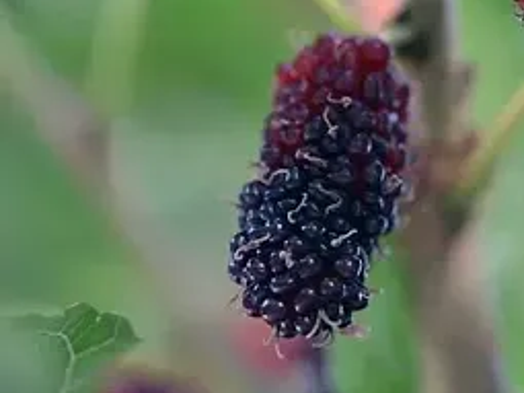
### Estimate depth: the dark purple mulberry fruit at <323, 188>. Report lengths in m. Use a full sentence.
The camera is separated from the dark purple mulberry fruit at <323, 188> by 0.193 m.

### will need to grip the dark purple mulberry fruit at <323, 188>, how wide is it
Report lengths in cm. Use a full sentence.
The real width of the dark purple mulberry fruit at <323, 188> is roughly 1.2 cm.

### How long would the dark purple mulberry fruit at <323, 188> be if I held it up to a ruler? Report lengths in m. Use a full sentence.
Tip to tip, the dark purple mulberry fruit at <323, 188> measures about 0.026 m.

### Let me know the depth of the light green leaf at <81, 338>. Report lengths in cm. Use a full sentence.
The camera is separated from the light green leaf at <81, 338> by 22.1 cm.

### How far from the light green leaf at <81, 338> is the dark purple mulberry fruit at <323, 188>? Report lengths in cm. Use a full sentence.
The dark purple mulberry fruit at <323, 188> and the light green leaf at <81, 338> are 4.1 cm apart.

